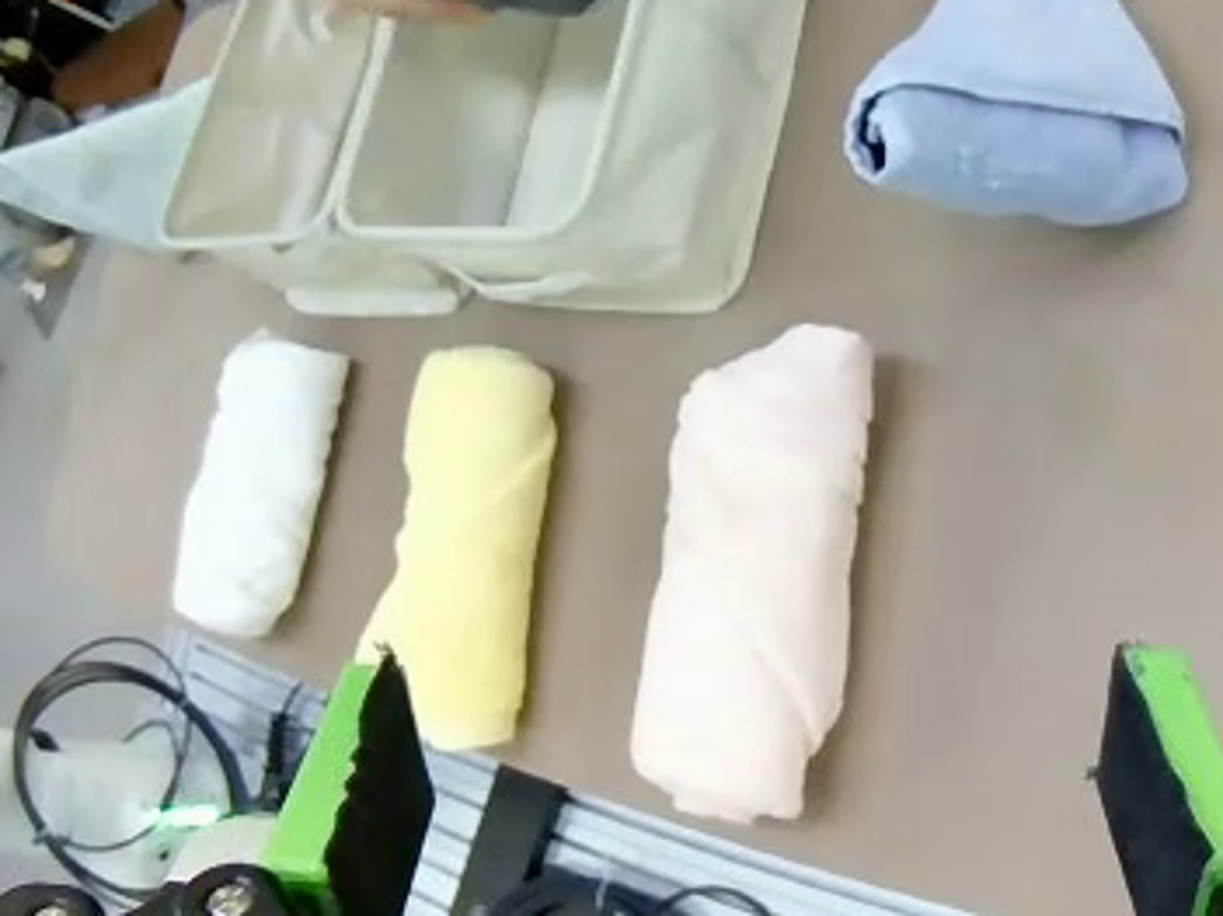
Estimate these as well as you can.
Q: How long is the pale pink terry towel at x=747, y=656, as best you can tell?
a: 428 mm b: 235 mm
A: b
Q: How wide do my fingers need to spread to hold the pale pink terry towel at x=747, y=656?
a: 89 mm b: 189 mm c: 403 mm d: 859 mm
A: a
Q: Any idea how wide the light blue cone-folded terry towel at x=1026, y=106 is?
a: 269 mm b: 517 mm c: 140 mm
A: c
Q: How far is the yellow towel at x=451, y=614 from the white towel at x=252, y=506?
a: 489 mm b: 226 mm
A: b
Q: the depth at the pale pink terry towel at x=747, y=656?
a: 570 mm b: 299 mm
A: a
